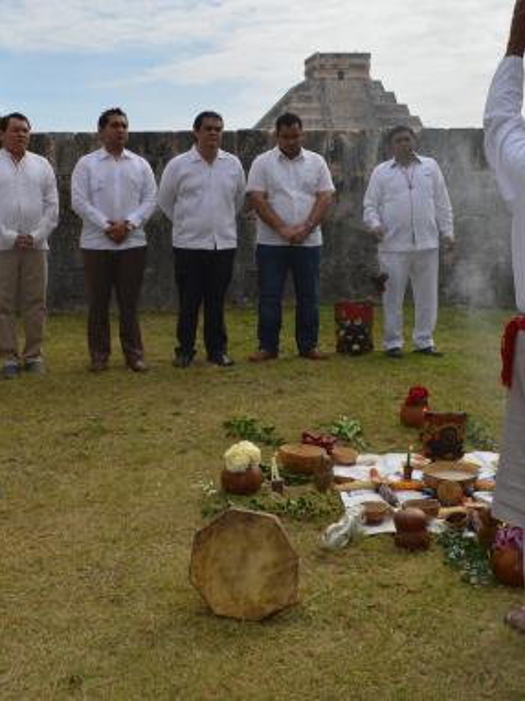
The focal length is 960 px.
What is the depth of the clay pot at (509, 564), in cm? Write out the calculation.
Edge pixels: (507, 546), (507, 586)
Actual span ≈ 16.7 cm
Span in the image = 586 - 546 = 40 px
Distance from the camera = focal length × actual span / span in the image = 960 × 16.7 / 40 = 400.8 cm
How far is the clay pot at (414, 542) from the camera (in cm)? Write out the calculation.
Edge pixels: (393, 541), (430, 540)
Actual span ≈ 16.6 cm
Span in the image = √((430 - 393)² + (541 - 540)²) = 37 px
Distance from the camera = focal length × actual span / span in the image = 960 × 16.6 / 37 = 430.7 cm
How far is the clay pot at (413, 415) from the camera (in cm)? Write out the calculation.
Edge pixels: (399, 412), (428, 411)
Actual span ≈ 19.3 cm
Span in the image = √((428 - 399)² + (412 - 411)²) = 29 px
Distance from the camera = focal length × actual span / span in the image = 960 × 19.3 / 29 = 638.9 cm
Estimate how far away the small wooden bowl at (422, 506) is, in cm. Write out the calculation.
Edge pixels: (404, 502), (438, 515)
Actual span ≈ 18.0 cm
Span in the image = √((438 - 404)² + (515 - 502)²) = 36 px
Distance from the camera = focal length × actual span / span in the image = 960 × 18.0 / 36 = 480.0 cm
